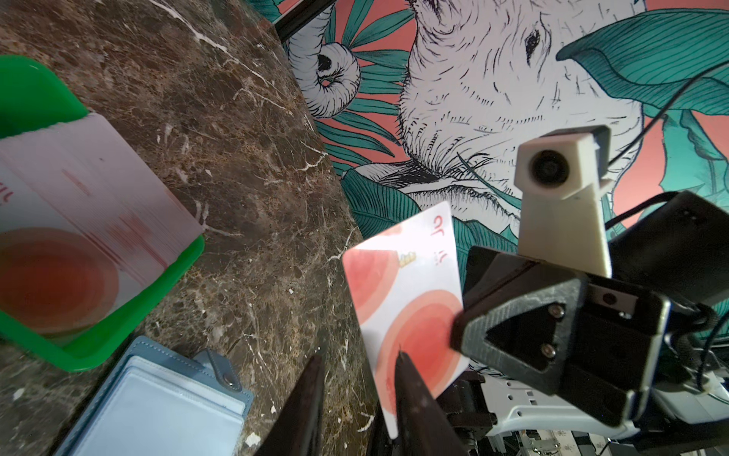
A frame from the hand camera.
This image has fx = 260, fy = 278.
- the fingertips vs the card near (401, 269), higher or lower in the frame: Lower.
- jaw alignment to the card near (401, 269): Right: 15 millimetres and up: 33 millimetres.
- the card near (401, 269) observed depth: 91 millimetres.
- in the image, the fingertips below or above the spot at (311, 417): Above.
